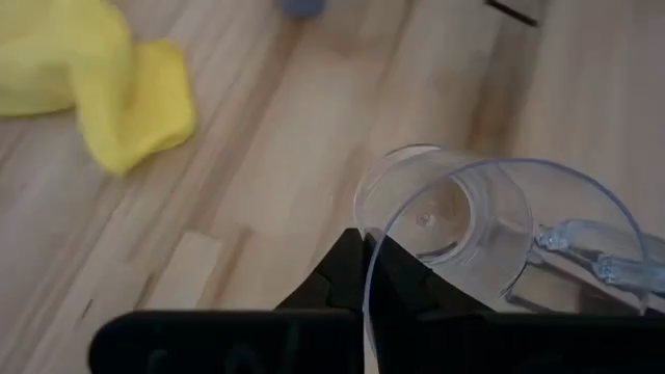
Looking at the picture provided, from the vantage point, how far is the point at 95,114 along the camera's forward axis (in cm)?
30.0

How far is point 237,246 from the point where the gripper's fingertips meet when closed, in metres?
0.27

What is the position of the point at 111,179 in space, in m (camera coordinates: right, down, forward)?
(-0.229, -0.012, 0.343)

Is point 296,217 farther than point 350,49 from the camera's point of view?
No

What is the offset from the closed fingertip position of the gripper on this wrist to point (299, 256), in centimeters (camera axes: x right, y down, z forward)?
(-4.8, 5.1, 25.4)

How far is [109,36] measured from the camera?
0.34 m

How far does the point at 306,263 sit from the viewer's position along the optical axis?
363 mm

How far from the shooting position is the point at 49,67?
0.994 ft

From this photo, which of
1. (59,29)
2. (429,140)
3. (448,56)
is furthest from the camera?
(448,56)

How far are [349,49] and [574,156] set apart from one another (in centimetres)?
28.5

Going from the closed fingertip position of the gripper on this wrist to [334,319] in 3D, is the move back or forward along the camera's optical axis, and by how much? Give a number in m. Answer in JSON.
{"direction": "back", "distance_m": 0.072}

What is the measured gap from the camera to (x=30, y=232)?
1.041 feet

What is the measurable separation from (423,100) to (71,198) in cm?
41.4

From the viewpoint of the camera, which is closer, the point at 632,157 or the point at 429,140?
the point at 632,157

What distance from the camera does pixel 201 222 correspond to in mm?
350

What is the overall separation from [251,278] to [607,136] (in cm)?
36.4

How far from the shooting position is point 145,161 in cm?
35.3

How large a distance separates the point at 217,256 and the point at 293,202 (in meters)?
0.10

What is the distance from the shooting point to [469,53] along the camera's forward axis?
0.48m

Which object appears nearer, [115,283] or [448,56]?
[115,283]

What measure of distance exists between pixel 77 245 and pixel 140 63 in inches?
7.84

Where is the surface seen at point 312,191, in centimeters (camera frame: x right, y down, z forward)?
(-2.6, 0.1, 38.3)

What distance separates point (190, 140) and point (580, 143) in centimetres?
38.1

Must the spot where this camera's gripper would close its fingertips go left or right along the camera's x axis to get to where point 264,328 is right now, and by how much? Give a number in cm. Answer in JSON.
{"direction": "left", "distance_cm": 1.7}

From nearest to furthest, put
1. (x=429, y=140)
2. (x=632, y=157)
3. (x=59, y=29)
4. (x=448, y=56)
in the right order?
(x=632, y=157) → (x=59, y=29) → (x=429, y=140) → (x=448, y=56)

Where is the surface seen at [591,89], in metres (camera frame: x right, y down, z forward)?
(0.239, -0.094, 0.310)

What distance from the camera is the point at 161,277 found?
331 mm
